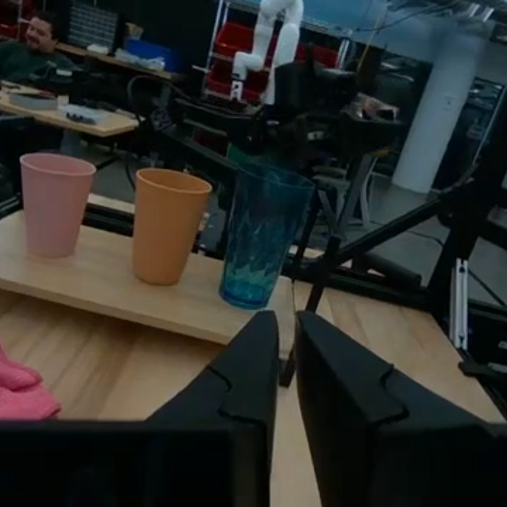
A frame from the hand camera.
true width of the orange-brown cup near (x=171, y=224) (millimeters) = 72
the pink cup near (x=58, y=204) span across (millimeters) = 67
the pink cup near (x=58, y=204) to the teal cup near (x=264, y=235) dist (millimeters) = 233
